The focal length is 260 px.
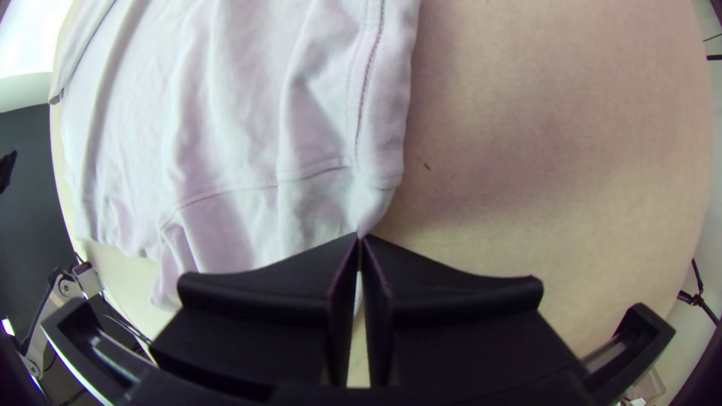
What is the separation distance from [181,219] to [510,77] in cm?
19.9

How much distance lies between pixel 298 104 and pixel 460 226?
91 mm

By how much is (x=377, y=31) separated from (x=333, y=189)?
0.070 m

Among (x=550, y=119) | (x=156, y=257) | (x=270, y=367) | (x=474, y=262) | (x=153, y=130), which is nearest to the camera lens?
(x=270, y=367)

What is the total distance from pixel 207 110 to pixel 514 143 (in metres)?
0.156

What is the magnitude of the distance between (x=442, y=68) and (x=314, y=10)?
0.061m

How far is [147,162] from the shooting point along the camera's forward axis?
0.150m

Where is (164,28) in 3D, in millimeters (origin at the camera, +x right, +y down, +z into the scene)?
(-142, -105, 125)

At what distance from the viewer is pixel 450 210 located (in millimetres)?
110

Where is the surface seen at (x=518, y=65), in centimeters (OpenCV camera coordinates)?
(6.9, -4.6, 9.0)

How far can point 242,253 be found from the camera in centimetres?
14.2

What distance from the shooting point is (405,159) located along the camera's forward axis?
4.33 inches

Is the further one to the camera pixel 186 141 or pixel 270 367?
pixel 186 141

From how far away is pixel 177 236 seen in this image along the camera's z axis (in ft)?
0.491

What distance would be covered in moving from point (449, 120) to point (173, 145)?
15.2cm

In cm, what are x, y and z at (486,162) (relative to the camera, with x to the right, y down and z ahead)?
(5.5, -0.4, 10.2)

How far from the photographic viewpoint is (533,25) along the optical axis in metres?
0.083

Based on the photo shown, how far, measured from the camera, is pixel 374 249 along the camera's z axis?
0.080 metres

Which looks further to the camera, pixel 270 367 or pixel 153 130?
pixel 153 130

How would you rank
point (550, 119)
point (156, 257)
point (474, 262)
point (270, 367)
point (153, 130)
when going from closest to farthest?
point (270, 367) < point (550, 119) < point (474, 262) < point (153, 130) < point (156, 257)

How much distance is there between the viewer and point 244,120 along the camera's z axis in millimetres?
116

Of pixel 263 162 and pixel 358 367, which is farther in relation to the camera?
pixel 358 367

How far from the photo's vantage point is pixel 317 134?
0.360 ft
